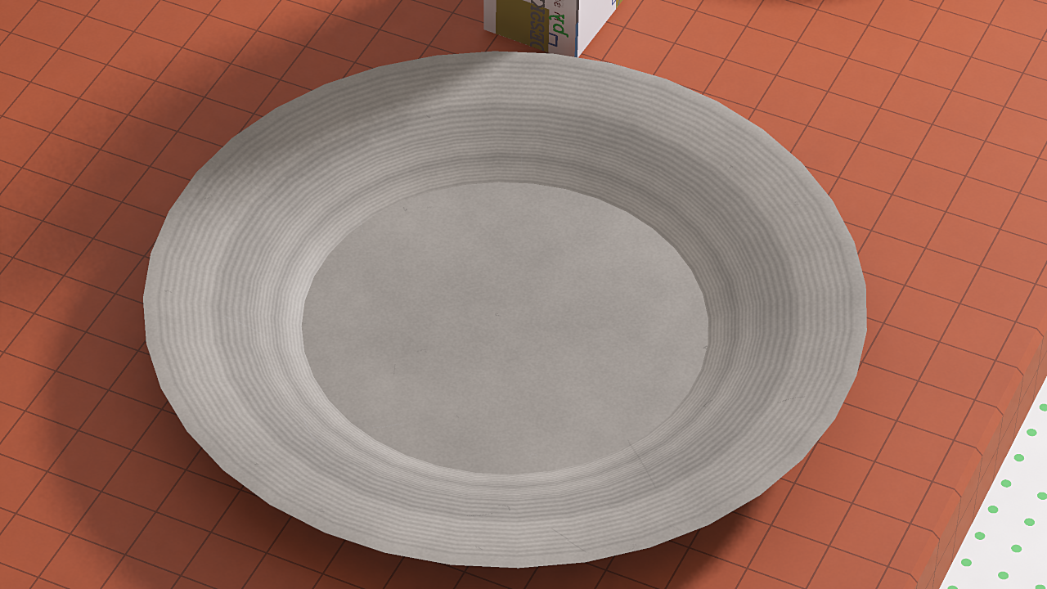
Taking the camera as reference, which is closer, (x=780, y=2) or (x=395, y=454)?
(x=395, y=454)

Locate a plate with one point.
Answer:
(505,309)

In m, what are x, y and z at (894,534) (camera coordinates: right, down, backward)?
(0.091, 0.059, -0.906)

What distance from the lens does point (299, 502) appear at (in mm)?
891

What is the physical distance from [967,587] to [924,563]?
84.3cm

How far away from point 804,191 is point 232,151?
15.1cm

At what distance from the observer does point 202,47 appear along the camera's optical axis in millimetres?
1029

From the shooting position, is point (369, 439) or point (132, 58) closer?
point (369, 439)

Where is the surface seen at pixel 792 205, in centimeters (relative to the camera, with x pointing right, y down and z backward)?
(7.0, -2.3, -96.7)

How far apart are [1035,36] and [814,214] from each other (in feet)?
0.368

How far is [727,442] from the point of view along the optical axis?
0.911 meters

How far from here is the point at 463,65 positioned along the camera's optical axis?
100.2 cm

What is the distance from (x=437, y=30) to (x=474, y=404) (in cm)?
14.7

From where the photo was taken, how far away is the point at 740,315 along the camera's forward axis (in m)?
0.947

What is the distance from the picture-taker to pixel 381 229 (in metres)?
0.973

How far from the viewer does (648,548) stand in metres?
0.901

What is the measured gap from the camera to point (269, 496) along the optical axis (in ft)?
2.925
